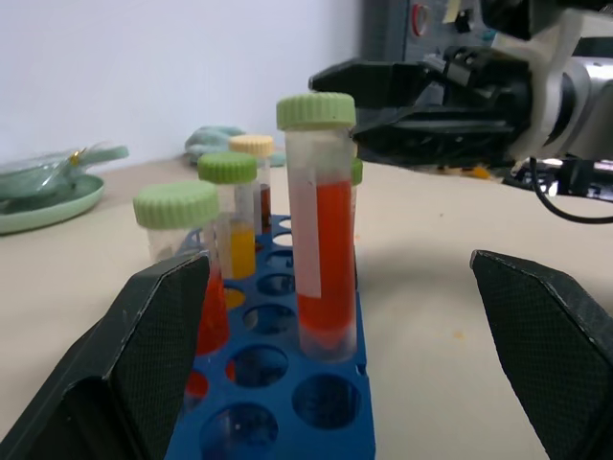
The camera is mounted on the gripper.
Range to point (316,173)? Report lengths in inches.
Around 6.1 inches.
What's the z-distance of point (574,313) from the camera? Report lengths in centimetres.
Around 6.6 centimetres.
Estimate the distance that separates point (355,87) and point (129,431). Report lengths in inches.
Around 8.4 inches.
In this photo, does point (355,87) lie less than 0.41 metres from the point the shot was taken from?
Yes.
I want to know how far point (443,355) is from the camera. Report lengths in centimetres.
Around 23.2 centimetres.
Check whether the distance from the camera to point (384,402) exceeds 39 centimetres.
No.
